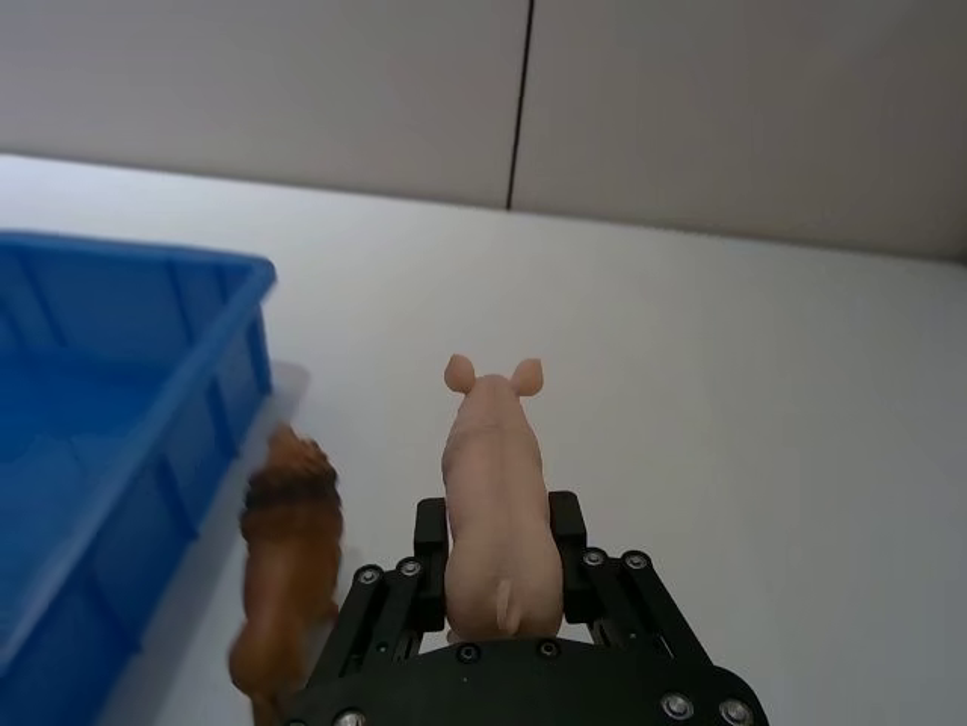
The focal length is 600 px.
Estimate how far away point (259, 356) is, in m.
0.300
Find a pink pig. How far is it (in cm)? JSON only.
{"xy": [505, 581], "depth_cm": 14.1}
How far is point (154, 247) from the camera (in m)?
0.296
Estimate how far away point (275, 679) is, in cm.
16.7
